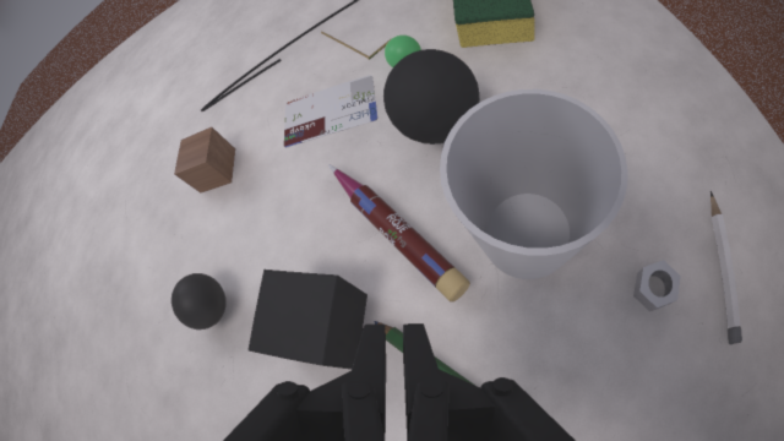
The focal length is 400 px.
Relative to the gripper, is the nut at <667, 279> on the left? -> no
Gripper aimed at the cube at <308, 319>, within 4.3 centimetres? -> no
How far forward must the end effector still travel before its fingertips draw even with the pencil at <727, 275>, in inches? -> 2.8
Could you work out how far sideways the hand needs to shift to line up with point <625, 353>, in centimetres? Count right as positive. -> +13.7
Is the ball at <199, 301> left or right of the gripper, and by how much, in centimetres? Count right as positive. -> -13.4
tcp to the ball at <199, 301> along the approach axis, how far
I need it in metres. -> 0.129
